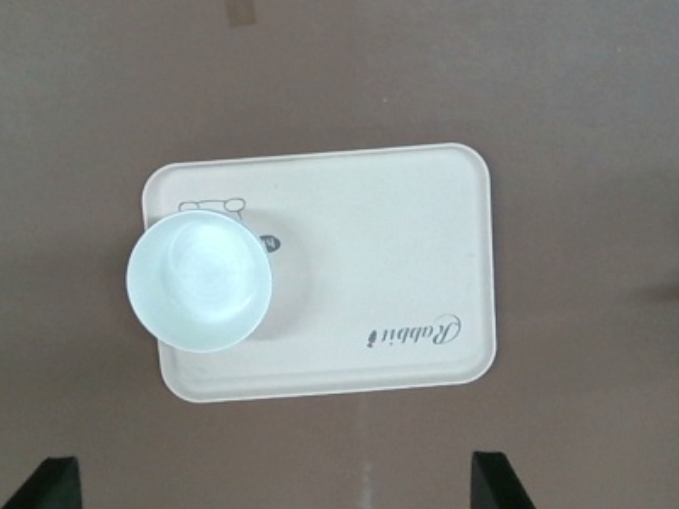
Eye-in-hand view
Input: Going 20 cm along the direction the fingers point: short of the light blue cup at (201, 282) still?
Output: yes
Input: I'm aiming for the light blue cup at (201, 282): left or right from here?
Output: left
